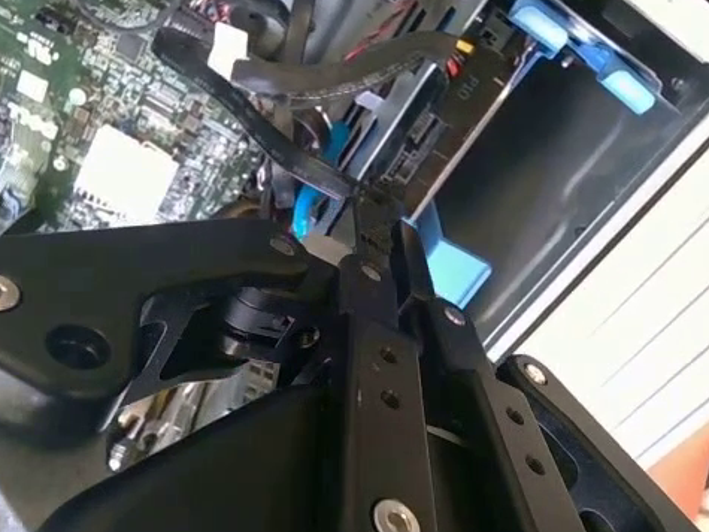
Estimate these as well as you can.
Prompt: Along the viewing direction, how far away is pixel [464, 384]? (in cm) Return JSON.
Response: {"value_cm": 9.9}

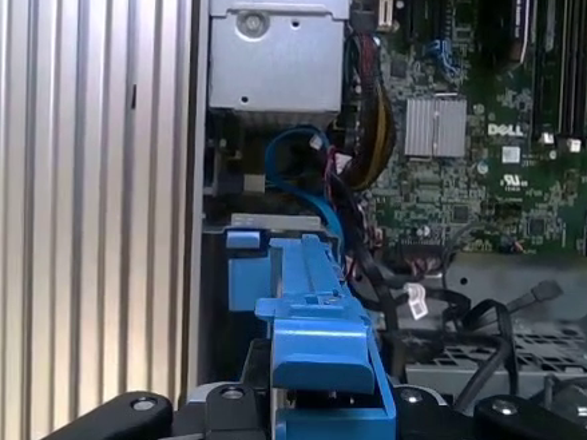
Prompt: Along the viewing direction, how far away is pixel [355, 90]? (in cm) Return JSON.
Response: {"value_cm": 38.3}

